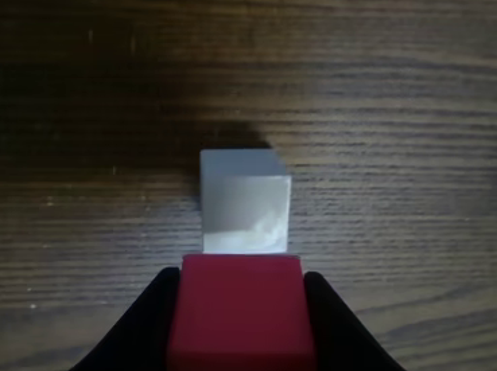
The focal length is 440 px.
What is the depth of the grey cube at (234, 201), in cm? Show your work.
Physical size ≈ 2.6 cm
Edge pixels: (201, 201), (290, 201)
Size in the image = 290 - 201 = 89 px
Distance from the camera = focal length × physical size / size in the image = 440 × 2.6 / 89 = 12.9 cm
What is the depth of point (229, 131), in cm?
14.9
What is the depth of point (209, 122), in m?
0.148
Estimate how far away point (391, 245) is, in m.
0.169
